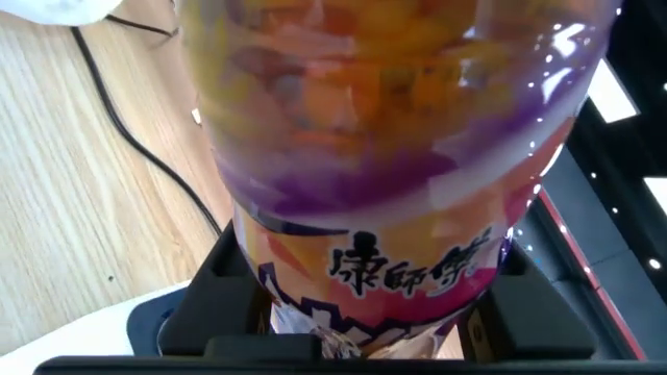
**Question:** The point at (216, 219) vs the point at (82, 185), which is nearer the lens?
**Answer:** The point at (82, 185).

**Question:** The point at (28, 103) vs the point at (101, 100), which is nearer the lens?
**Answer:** The point at (28, 103).

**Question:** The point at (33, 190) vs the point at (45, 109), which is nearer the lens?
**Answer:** The point at (33, 190).

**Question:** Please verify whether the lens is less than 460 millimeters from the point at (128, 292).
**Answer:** Yes.

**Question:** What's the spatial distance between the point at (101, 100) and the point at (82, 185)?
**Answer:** 99 millimeters.

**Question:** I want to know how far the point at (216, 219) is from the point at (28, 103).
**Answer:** 180 millimeters.

